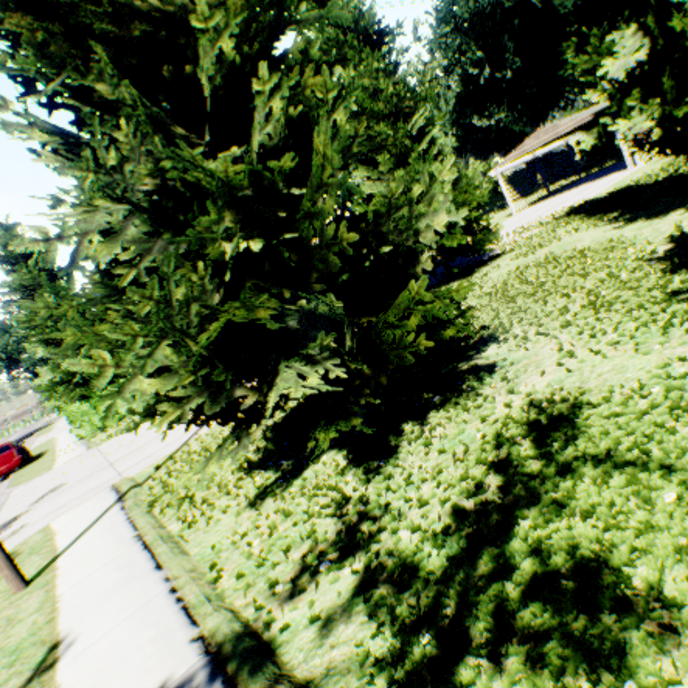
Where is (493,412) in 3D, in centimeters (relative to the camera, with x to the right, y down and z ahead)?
(185, 84, 595)

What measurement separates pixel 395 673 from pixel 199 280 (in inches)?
144

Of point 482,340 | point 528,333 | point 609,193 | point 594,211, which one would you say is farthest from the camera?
point 609,193

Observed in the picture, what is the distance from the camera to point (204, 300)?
5149 millimetres

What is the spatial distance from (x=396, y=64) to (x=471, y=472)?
15.6 meters

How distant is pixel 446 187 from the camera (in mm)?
6365

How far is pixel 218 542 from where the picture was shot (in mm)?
6521

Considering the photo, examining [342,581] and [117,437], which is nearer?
[342,581]

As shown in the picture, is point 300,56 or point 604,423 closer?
point 604,423

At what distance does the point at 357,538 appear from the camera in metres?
4.92

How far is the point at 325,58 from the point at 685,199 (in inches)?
466

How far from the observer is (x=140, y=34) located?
5647mm

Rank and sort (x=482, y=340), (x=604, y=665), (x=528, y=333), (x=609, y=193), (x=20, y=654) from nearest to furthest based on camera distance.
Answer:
(x=604, y=665) < (x=20, y=654) < (x=528, y=333) < (x=482, y=340) < (x=609, y=193)

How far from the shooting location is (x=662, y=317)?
603 centimetres

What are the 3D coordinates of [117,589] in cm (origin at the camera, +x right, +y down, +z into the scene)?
(-272, 299, 647)

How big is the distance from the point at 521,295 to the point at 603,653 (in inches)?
358

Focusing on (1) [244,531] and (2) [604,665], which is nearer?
(2) [604,665]

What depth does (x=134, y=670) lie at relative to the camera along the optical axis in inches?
181

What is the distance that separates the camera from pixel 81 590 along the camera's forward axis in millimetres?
7032

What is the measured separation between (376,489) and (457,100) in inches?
1896

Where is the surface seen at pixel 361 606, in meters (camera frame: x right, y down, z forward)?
(0.15, 2.06, 3.96)

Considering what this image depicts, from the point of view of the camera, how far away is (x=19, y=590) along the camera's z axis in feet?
27.0

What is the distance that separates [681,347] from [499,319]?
15.9ft
